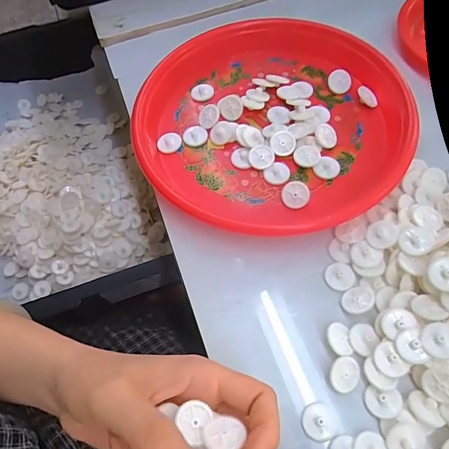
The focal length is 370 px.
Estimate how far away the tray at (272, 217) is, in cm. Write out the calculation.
Opposite edges: (130, 127), (419, 127)
Real span ~ 25.4 cm
Span in the image = 419 - 130 = 289 px
Depth = focal length * real span / span in the image = 370 * 25.4 / 289 = 32.5 cm
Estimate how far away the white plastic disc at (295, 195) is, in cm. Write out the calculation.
Opposite edges: (280, 195), (310, 195)
Real span ~ 2.4 cm
Span in the image = 310 - 280 = 30 px
Depth = focal length * real span / span in the image = 370 * 2.4 / 30 = 29.6 cm
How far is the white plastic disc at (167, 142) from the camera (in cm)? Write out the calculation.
Opposite edges: (156, 143), (182, 143)
Real span ~ 2.3 cm
Span in the image = 182 - 156 = 26 px
Depth = focal length * real span / span in the image = 370 * 2.3 / 26 = 32.7 cm
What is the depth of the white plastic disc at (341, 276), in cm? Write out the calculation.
Opposite edges: (323, 276), (355, 276)
Real span ~ 2.3 cm
Span in the image = 355 - 323 = 32 px
Depth = focal length * real span / span in the image = 370 * 2.3 / 32 = 26.6 cm
